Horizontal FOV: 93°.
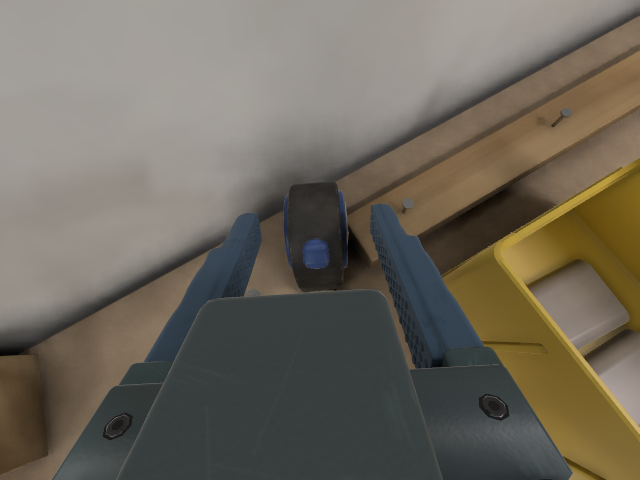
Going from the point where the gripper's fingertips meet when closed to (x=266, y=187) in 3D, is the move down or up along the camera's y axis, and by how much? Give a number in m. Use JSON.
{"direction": "up", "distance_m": 0.030}

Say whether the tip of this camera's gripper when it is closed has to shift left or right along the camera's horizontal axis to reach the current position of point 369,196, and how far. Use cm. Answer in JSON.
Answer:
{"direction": "right", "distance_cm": 4.4}

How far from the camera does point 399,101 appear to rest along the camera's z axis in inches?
8.98

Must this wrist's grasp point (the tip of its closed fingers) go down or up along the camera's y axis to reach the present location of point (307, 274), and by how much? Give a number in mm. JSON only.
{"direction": "down", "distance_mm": 31}

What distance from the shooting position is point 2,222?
0.141 metres

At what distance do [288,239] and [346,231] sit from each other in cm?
3.5

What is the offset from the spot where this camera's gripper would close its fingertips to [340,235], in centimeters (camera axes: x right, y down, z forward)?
(1.5, 0.7, 1.0)

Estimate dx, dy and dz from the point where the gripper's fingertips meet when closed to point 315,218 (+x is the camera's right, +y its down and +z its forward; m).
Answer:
(0.000, -0.003, 0.011)

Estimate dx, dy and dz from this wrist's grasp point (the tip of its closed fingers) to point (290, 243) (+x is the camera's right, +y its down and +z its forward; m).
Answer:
(-0.015, 0.012, 0.011)

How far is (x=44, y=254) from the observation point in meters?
0.172

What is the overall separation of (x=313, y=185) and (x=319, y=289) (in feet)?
0.240

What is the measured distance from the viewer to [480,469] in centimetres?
4.6

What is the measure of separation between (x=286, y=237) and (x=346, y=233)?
0.119 ft

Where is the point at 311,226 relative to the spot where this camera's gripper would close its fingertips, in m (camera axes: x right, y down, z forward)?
(-0.002, 0.002, 0.010)

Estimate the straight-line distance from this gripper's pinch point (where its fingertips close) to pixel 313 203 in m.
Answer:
0.020

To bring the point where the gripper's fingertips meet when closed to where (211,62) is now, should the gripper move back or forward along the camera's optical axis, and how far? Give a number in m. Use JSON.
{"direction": "back", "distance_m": 0.040}

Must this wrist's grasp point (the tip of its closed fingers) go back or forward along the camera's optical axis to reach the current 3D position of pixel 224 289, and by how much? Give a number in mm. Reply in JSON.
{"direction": "back", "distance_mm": 61}

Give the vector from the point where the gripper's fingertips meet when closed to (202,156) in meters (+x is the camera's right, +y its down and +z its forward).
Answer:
(-0.063, -0.037, 0.003)

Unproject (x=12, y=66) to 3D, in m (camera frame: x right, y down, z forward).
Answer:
(-0.097, -0.054, 0.096)

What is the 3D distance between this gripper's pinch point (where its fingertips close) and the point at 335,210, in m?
0.019
